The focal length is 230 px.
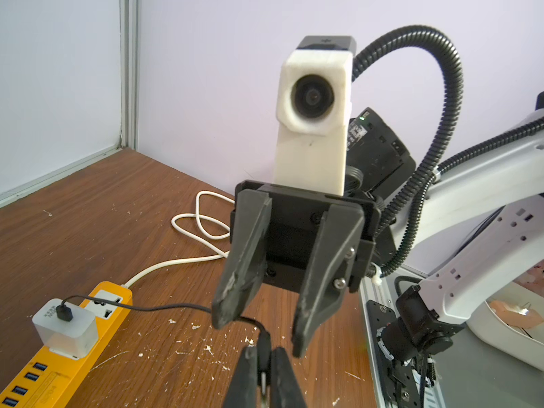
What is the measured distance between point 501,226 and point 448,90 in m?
0.28

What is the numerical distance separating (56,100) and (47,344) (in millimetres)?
412

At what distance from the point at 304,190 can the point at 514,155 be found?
22.4 centimetres

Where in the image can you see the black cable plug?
(264, 344)

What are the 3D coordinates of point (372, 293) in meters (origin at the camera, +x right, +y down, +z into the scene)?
(0.242, 0.205, 0.555)

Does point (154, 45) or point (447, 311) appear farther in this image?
point (154, 45)

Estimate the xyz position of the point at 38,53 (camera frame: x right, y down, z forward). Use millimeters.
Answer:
(-386, -232, 376)

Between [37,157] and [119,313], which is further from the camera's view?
[37,157]

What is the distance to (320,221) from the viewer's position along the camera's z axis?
131mm

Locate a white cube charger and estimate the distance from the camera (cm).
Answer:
(65, 326), 21.8 cm

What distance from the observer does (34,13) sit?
355mm

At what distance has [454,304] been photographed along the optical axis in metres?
0.36

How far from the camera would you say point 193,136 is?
2.006 feet

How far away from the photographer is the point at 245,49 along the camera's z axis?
509mm

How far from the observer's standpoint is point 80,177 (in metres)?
0.49

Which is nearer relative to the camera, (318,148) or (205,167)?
(318,148)

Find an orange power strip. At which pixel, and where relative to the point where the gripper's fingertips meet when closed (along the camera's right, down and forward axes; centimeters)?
[49,367], offset (-23.8, 10.7, 13.2)

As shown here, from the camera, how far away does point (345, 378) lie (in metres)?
0.37

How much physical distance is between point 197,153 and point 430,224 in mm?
551

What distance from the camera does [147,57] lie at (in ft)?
1.79
